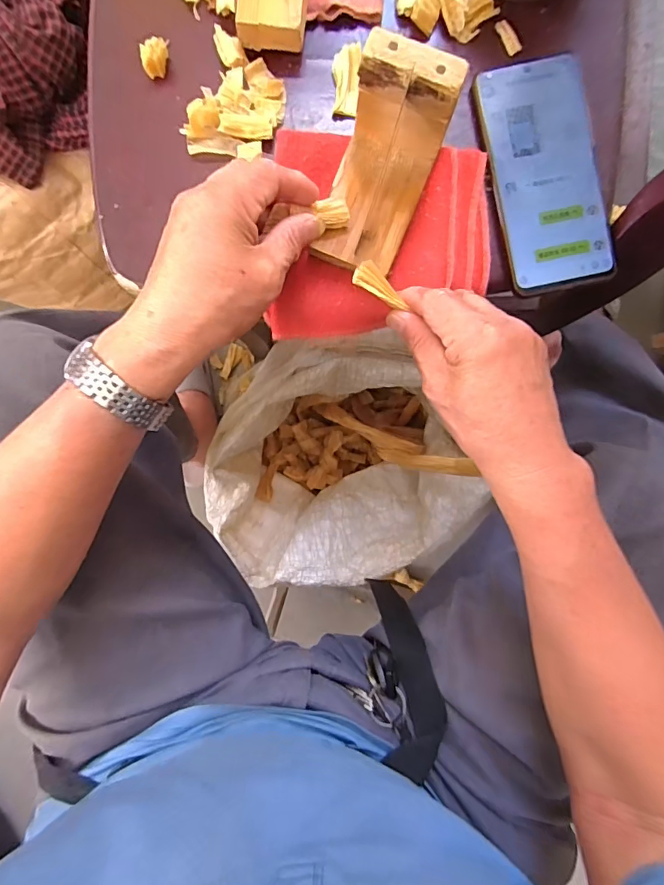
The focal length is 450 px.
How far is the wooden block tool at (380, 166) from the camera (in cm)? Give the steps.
Opposite edges: (422, 43), (342, 267)
True size across the line of sight ≈ 15.1 cm
Apparent size = √((422 - 342)² + (267 - 43)²) = 238 px
Distance = focal length · true size / apparent size = 450 · 15.1 / 238 = 28.6 cm
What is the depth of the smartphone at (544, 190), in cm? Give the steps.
Opposite edges: (524, 62), (568, 286)
True size across the line of sight ≈ 16.5 cm
Apparent size = √((568 - 524)² + (286 - 62)²) = 228 px
Distance = focal length · true size / apparent size = 450 · 16.5 / 228 = 32.6 cm
